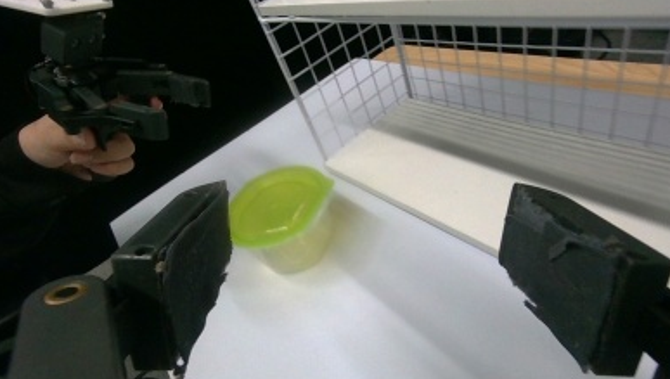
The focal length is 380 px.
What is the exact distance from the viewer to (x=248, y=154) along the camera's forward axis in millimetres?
564

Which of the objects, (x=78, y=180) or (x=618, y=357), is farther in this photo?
(x=78, y=180)

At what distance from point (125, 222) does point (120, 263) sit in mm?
543

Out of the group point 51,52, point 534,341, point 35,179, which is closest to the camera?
point 534,341

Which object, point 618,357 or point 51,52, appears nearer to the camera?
point 618,357

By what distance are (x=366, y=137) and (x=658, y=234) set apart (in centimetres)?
29.2

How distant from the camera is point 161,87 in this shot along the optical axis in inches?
13.47

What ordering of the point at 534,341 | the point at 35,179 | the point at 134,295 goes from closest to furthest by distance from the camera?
the point at 134,295 < the point at 534,341 < the point at 35,179

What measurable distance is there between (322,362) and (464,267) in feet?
0.433

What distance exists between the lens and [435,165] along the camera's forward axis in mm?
383

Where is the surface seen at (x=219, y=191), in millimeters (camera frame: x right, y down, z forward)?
(-27, 0, 87)

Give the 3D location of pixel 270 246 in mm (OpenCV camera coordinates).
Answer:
(-52, 46, 304)

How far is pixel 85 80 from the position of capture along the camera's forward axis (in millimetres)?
311

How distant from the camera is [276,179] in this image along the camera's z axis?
1.234ft

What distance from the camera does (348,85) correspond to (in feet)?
2.054

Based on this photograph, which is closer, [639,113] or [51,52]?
[51,52]

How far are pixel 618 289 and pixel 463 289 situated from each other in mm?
236

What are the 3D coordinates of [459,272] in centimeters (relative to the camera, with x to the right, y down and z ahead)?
(9.8, 6.5, 29.8)

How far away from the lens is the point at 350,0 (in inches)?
9.62

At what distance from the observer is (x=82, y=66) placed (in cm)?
32.6

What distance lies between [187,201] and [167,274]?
0.85 inches

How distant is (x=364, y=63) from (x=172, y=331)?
663mm

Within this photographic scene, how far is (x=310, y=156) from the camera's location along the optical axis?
0.499 m
